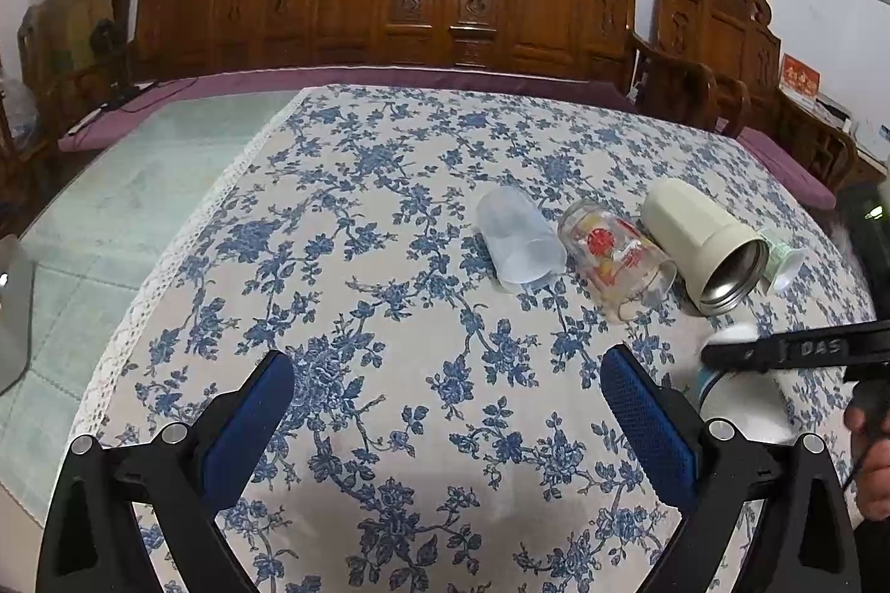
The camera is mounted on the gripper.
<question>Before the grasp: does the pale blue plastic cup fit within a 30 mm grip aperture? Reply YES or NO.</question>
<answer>NO.</answer>
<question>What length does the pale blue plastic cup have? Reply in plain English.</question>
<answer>Roughly 95 mm.</answer>
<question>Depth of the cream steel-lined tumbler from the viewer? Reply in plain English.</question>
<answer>Looks like 279 mm.</answer>
